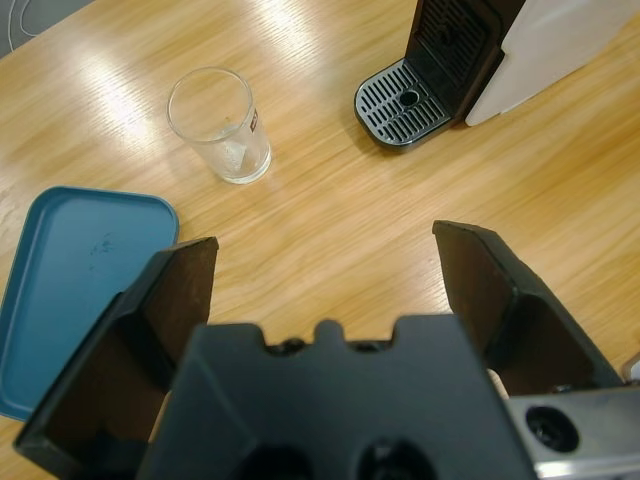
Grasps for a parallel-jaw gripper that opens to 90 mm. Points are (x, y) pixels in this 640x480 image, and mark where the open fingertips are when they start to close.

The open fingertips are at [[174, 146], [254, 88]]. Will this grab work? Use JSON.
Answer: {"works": true}

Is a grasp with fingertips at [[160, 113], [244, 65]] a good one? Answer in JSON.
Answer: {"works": false, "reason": "slips"}

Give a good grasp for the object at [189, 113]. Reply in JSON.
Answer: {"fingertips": [[175, 146], [261, 95]]}

